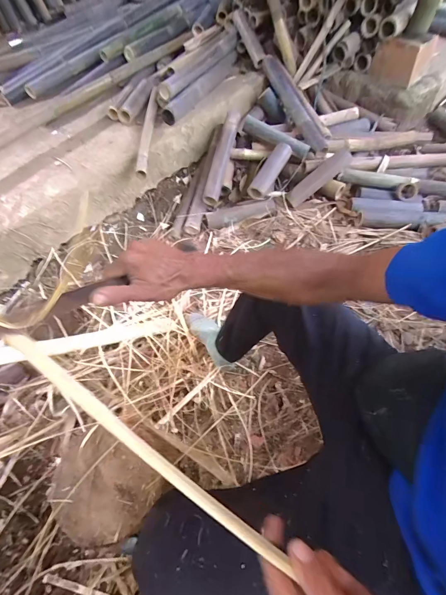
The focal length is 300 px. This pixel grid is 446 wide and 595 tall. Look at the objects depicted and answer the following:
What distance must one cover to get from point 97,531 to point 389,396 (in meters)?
0.682

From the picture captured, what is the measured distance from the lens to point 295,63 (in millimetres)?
1631

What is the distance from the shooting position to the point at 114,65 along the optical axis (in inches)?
61.80

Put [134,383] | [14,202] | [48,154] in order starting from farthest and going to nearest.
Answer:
1. [48,154]
2. [14,202]
3. [134,383]

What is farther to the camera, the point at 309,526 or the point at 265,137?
the point at 265,137

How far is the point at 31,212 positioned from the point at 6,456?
2.731ft

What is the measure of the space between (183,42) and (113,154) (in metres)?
0.881

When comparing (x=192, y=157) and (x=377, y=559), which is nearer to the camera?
(x=377, y=559)

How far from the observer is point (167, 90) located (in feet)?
4.472

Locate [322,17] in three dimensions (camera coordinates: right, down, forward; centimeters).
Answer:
(49.9, -140.5, 148.7)

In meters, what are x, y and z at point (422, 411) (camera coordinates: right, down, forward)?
(0.265, 0.152, 0.393)

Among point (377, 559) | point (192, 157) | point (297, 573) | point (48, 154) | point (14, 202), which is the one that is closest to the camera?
point (297, 573)

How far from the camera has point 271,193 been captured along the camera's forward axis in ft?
4.454

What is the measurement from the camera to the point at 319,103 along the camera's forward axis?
162.5 centimetres

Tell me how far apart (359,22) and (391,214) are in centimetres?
107.5

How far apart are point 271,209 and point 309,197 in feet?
0.668

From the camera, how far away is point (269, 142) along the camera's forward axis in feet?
4.616

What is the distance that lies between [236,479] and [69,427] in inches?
21.33

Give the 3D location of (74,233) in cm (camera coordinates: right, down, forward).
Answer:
(-63.7, -27.3, 126.8)

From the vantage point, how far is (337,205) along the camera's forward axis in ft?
4.542

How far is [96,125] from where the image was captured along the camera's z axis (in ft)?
4.543

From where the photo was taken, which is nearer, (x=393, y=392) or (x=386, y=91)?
(x=393, y=392)

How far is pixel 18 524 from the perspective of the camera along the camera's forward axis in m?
0.800
